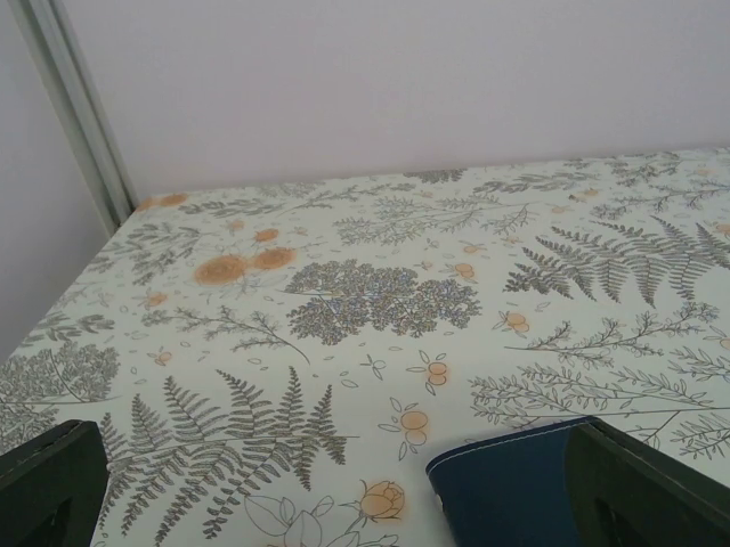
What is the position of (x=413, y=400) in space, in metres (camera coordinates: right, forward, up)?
(0.024, 0.252, -0.064)

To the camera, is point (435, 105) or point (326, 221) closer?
point (326, 221)

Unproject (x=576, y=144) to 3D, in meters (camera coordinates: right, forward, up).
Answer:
(0.195, 0.472, 0.120)

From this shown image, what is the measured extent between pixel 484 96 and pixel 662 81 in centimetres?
14.7

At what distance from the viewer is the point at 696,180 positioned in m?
0.41

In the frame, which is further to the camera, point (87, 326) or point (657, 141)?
point (657, 141)

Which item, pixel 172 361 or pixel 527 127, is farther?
pixel 527 127

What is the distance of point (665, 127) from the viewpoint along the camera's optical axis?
462mm

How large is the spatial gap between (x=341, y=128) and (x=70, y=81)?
0.816ft

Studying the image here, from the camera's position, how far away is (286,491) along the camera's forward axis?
0.21 meters

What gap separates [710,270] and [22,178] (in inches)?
19.44

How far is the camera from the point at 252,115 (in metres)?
0.46

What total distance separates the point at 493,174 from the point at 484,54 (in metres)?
0.10

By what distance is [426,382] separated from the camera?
0.26 metres

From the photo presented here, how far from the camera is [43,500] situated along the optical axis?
7.3 centimetres

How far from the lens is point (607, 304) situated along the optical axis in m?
0.30

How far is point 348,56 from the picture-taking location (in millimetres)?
426

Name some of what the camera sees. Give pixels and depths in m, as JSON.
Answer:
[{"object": "card holder", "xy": [508, 490], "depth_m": 0.190}]
